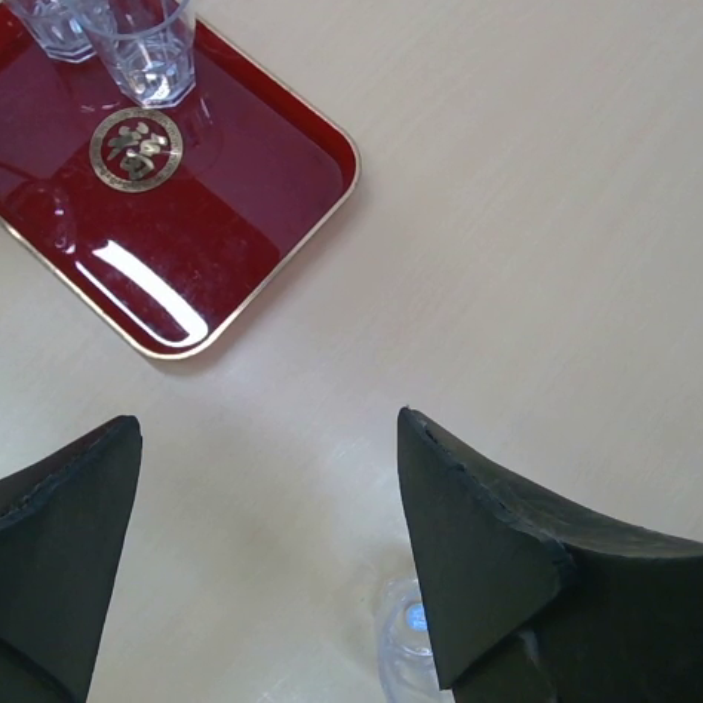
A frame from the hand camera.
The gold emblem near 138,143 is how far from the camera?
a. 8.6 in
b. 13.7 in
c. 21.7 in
b
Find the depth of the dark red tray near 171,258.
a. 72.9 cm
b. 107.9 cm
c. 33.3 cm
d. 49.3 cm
c
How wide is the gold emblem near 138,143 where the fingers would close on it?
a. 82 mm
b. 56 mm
b
